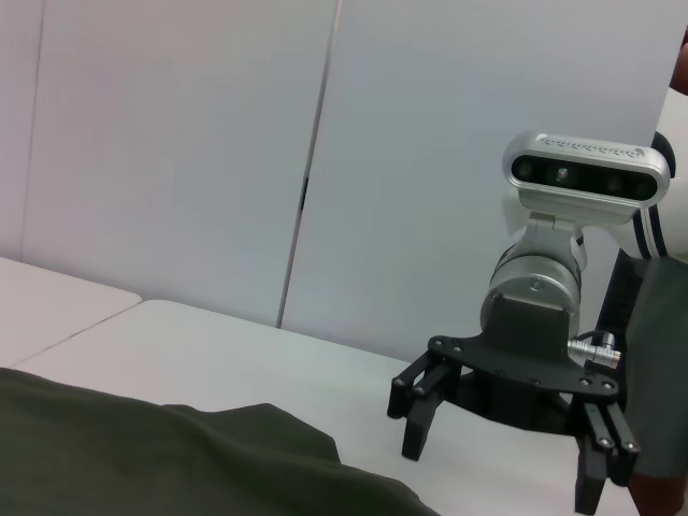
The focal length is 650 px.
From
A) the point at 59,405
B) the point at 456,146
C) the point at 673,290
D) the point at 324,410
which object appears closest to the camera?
the point at 59,405

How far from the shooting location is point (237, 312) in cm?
87.4

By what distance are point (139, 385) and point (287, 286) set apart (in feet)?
0.890

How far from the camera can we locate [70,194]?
884 millimetres

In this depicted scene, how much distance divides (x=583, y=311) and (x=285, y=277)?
0.374 meters

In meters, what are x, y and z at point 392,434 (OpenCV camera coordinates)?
(0.054, 0.167, 0.634)

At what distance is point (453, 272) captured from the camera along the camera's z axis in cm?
81.4

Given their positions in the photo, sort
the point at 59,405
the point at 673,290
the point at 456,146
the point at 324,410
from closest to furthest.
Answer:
the point at 59,405
the point at 324,410
the point at 456,146
the point at 673,290

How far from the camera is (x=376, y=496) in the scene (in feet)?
1.593

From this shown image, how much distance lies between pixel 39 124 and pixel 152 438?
20.70 inches

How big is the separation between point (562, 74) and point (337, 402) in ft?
1.457

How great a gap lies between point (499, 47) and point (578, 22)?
3.45 inches

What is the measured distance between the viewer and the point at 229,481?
497 millimetres

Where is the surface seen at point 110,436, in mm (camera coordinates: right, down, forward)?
(-181, 140, 527)

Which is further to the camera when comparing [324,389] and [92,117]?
[92,117]

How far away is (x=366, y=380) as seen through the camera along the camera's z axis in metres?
0.752

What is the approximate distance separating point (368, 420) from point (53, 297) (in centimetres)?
42.7

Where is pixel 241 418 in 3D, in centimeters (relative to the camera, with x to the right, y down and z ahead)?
(-8.6, 14.2, 59.4)

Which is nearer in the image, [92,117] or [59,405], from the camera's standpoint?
[59,405]

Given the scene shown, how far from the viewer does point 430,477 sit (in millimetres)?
572

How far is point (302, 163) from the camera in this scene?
0.818 m

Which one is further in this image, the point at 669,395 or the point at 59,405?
the point at 669,395

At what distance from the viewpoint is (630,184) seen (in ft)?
1.182
